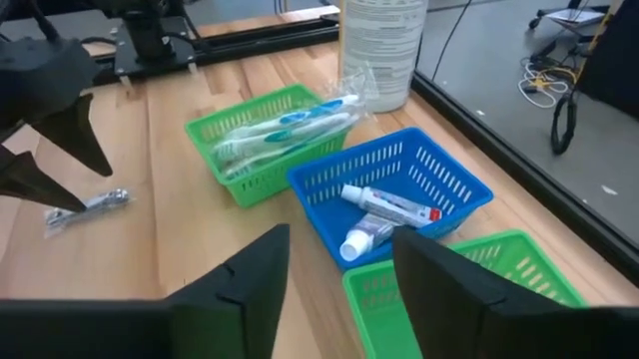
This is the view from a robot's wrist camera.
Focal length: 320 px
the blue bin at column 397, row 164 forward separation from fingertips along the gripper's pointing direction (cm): 25
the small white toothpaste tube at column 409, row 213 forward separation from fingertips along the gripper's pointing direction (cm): 19
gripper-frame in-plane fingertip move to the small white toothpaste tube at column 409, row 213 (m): 0.08 right, then 0.09 down
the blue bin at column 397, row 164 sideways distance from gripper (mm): 79 right
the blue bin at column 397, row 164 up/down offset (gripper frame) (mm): 52 down
